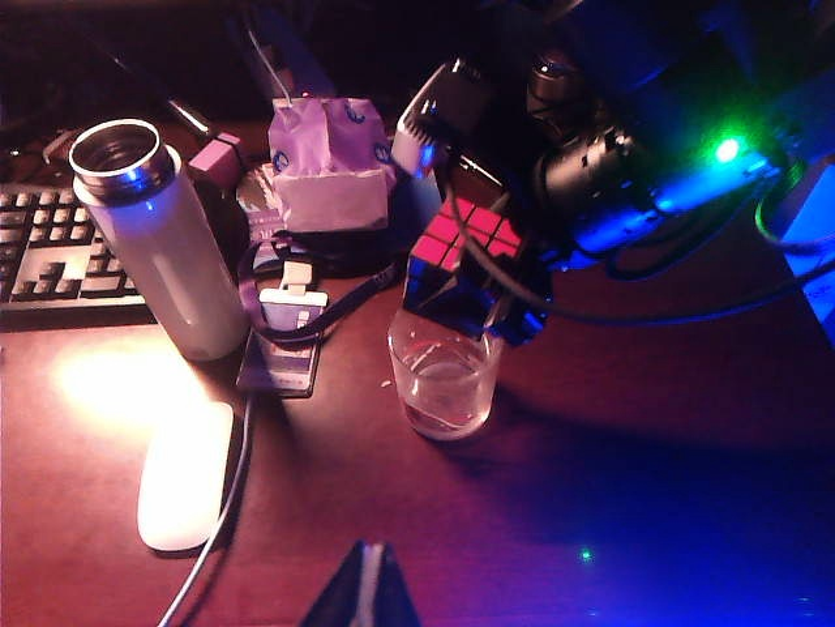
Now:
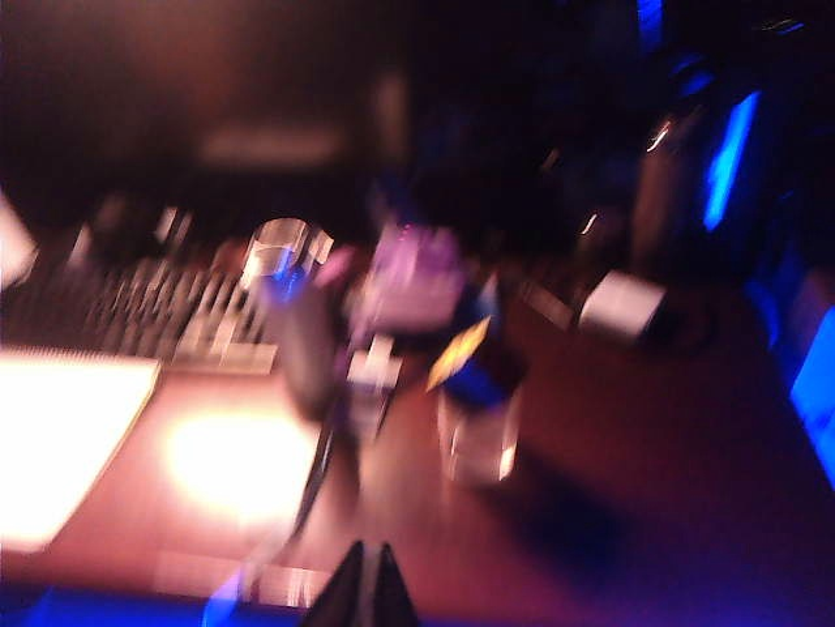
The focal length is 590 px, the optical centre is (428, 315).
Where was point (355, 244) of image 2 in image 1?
[239, 124]
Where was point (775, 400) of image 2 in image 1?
[776, 287]
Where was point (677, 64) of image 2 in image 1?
out of view
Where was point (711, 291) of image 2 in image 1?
hidden
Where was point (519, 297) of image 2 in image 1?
[463, 181]
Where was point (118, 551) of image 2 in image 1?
out of view
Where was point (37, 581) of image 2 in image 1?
out of view
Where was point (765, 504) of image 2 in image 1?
[783, 422]
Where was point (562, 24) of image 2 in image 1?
out of view
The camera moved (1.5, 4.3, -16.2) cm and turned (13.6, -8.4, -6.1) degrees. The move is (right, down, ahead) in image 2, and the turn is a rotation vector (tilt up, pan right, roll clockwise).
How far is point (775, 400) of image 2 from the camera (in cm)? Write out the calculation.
Match in image 1: (776, 287)
Lens distortion: small
Without the rotation = (776, 287) rotated by (-13.6, 8.4, 6.1) degrees = (910, 481)
Disparity in x = 910 - 775 = 135 px
Pixels from centre = 910 - 428 = 482 px
Depth = (focal length × move right - pixels from centre × move ahead) / disparity = (590 × 1.5 - 482 × (-16.2)) / 135 = (885 - (-7808.4)) / 135 = 8693.4 / 135 = 64.4 cm
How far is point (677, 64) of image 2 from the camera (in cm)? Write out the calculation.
Match in image 1: out of view, so can't triangulate
Depth ≈ 74.1 cm
